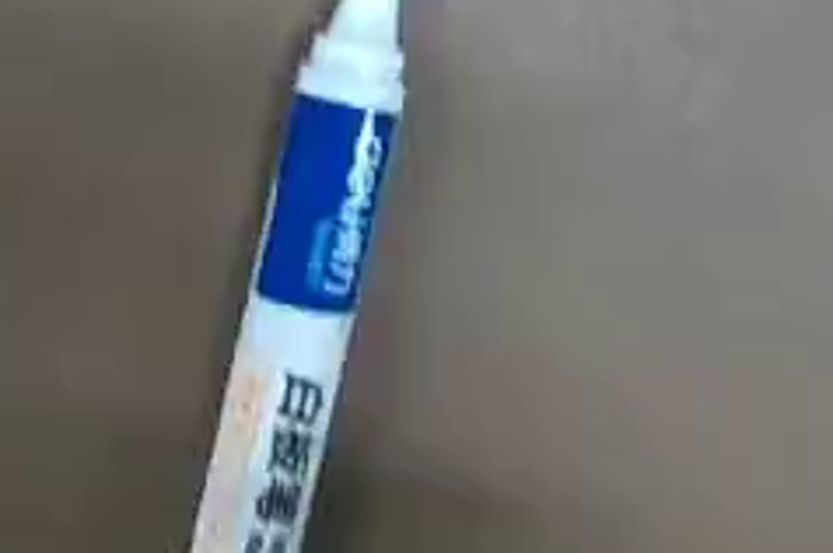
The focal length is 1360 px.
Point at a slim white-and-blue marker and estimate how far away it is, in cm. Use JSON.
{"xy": [274, 390], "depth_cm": 18.5}
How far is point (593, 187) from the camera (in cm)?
19.3
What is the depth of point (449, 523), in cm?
19.8
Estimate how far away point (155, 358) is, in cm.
19.6
